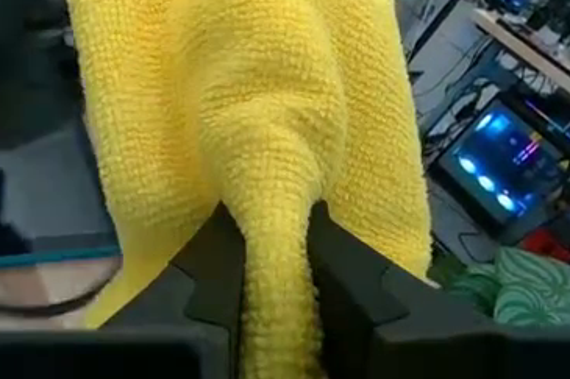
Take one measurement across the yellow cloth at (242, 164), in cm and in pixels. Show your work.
Actual size: about 7.0 cm
Edges: (100, 175), (420, 151)
Size in the image = sqrt((420 - 100)^2 + (175 - 151)^2) = 321 px
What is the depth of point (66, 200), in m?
0.41
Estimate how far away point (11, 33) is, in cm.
18.8
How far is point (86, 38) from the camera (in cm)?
11.1
